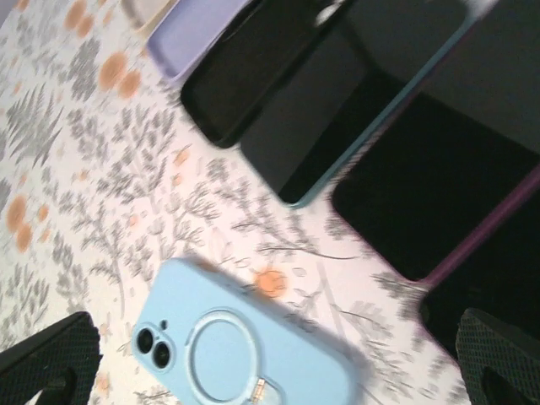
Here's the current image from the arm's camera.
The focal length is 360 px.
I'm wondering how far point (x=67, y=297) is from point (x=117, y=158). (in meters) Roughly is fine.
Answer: Around 0.13 m.
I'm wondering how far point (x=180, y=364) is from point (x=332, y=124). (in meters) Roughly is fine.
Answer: Around 0.17 m.
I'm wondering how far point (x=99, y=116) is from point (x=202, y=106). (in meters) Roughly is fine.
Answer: Around 0.15 m.
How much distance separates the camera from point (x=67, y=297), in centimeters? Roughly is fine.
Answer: Around 32 cm.
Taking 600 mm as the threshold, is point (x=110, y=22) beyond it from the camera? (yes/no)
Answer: No.
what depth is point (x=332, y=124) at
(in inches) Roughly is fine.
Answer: Around 8 in.
